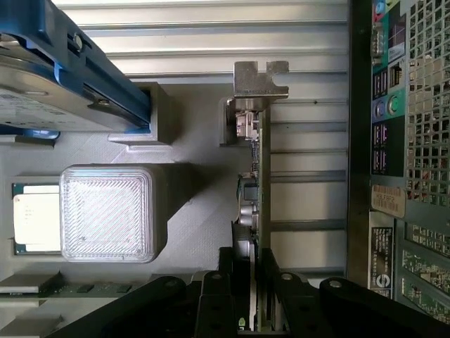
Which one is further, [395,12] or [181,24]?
[181,24]

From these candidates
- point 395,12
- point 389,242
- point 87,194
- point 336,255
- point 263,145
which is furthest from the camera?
point 336,255

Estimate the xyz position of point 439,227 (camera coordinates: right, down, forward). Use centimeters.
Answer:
(11.1, 2.8, 14.0)

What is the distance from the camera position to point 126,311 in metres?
0.083

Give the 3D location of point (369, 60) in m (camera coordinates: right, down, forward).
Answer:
(0.107, -0.082, 0.202)

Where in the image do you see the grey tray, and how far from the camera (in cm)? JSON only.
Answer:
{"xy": [190, 233], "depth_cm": 22.3}

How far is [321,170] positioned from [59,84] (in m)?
0.192

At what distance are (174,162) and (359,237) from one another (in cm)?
15.5

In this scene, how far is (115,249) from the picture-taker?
79 millimetres

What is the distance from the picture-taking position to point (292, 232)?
22.8 centimetres

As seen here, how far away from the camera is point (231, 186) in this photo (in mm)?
223

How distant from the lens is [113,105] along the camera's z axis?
134 mm

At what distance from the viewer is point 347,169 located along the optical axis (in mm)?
211

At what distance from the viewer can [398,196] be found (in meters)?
0.173

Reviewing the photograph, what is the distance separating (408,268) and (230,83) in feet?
0.618

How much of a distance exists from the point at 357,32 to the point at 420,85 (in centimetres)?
7.5

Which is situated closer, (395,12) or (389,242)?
(395,12)

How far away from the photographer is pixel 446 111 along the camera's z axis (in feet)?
0.444
